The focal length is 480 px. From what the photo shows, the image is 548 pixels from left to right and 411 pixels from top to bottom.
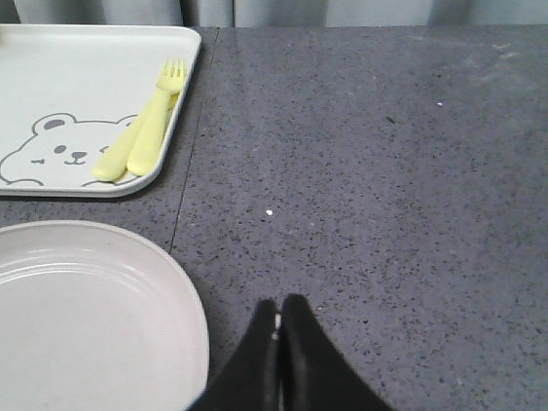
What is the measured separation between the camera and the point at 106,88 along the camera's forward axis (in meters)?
0.46

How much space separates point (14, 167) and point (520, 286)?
37.0 cm

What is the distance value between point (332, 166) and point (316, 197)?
0.04m

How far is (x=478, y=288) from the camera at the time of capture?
0.29m

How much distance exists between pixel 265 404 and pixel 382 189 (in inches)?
11.96

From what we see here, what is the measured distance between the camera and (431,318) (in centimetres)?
27.8

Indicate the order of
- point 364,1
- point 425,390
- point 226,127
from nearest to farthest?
1. point 425,390
2. point 226,127
3. point 364,1

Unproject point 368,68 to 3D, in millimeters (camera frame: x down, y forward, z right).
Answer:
(-142, 496, 98)

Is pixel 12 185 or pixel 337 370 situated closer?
pixel 337 370

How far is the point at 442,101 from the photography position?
44.9 centimetres

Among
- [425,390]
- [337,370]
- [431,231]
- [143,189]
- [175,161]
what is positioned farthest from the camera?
[175,161]

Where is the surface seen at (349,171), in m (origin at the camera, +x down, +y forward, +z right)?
(-0.026, 0.375, 0.060)

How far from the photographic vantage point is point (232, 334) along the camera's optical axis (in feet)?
0.90

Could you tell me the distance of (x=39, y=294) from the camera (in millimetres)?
291

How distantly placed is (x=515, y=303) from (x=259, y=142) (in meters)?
0.23

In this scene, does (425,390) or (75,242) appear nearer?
(425,390)

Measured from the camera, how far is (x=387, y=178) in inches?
14.52

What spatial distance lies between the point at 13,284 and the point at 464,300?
0.27 meters

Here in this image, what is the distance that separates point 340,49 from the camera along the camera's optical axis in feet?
1.73

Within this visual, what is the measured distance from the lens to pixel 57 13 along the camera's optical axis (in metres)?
0.57

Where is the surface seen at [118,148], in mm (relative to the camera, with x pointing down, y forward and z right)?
(-45, 382, -123)

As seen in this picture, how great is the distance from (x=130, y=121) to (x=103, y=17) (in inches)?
9.30

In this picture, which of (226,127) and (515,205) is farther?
(226,127)
